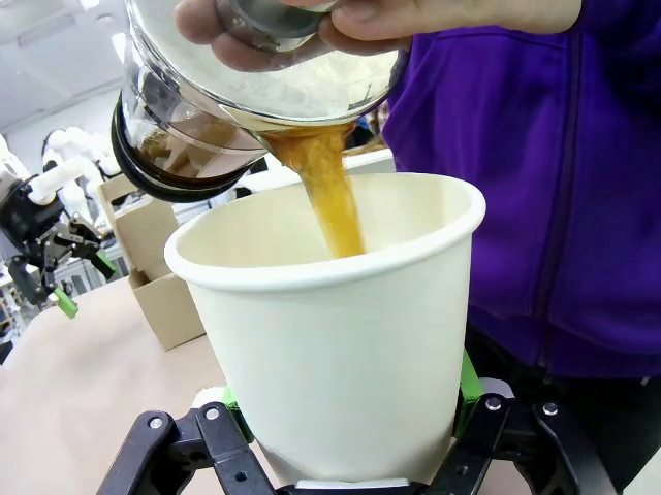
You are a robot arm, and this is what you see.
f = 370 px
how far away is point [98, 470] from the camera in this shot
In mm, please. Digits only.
251

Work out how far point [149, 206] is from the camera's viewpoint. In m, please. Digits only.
0.465

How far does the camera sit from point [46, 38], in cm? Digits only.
216.3

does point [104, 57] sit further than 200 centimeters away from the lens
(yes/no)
Yes.

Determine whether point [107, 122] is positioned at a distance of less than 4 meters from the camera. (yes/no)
No.

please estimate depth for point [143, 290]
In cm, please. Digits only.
40.8

